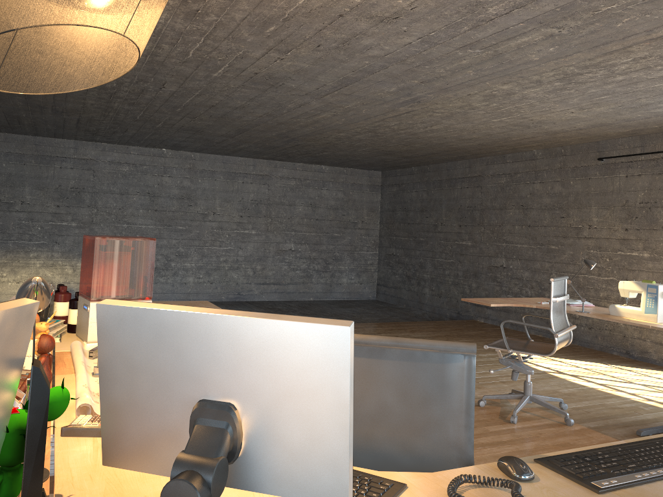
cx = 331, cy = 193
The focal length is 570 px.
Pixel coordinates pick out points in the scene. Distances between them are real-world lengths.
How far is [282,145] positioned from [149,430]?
7699mm

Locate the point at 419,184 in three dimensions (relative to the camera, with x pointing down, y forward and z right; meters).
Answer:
(-0.16, 10.41, 1.60)

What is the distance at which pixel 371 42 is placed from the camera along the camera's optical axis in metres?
3.76

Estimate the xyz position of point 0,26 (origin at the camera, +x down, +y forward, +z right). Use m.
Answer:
(-0.37, 1.27, -0.73)

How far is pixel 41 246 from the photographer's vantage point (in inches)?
352

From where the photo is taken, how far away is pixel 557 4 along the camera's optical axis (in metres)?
3.02

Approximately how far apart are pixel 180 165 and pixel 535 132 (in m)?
5.96

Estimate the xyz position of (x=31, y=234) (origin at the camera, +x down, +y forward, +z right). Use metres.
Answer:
(0.65, 8.88, -4.66)

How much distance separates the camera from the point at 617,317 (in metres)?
4.18

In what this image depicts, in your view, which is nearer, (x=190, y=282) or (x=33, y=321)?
(x=33, y=321)

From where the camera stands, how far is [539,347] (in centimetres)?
424

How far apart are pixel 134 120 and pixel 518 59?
16.0 feet

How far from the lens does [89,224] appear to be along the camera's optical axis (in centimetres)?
924

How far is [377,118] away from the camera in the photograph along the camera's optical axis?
6231 millimetres

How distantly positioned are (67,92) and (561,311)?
378 centimetres

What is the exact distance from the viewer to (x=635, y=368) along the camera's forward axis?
589 centimetres

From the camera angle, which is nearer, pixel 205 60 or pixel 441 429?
pixel 441 429

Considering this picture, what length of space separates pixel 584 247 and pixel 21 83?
270 inches

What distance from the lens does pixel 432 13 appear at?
10.6 feet

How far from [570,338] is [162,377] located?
3.97 metres

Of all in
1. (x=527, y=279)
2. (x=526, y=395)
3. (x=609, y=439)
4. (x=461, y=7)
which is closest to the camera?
(x=461, y=7)

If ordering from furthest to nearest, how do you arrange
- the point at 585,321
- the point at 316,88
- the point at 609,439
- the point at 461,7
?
the point at 585,321 → the point at 316,88 → the point at 609,439 → the point at 461,7
